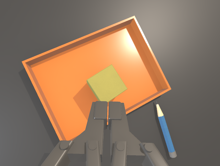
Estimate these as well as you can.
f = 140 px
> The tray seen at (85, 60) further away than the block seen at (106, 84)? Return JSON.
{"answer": true}
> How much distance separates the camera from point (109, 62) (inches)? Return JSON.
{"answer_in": 8.2}
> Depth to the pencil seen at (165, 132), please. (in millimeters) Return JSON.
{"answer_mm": 206}
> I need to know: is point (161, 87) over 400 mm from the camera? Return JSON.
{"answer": false}
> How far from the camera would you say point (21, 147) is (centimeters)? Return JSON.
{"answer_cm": 18.2}
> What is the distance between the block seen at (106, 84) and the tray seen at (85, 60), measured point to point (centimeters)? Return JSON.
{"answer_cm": 5.9}
